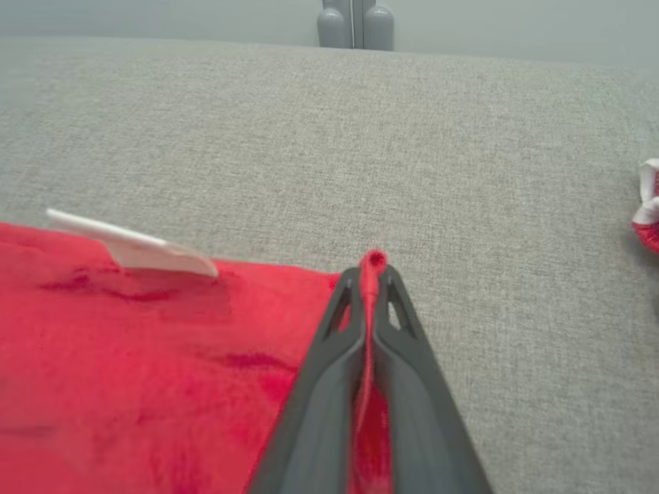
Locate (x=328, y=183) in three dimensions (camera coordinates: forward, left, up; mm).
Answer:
(188, 0, 29)

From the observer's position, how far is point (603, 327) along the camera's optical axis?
141mm

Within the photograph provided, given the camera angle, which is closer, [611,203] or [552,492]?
[552,492]

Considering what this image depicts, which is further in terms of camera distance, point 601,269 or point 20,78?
point 20,78

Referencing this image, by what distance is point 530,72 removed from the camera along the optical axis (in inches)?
9.38

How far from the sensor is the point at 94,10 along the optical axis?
0.578 meters

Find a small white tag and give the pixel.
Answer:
(135, 248)

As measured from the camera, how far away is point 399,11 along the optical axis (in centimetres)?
48.9

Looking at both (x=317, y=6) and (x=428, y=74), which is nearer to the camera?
(x=428, y=74)

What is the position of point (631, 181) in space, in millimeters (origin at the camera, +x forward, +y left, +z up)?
(180, -142, 31)

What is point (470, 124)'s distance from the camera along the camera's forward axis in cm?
20.8

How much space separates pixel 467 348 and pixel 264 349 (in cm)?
7.1

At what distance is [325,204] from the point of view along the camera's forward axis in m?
0.180

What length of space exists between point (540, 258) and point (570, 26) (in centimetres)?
43.2

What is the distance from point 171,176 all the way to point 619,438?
0.207 meters

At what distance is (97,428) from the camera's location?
130mm

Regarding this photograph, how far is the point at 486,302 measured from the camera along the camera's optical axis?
0.490 ft
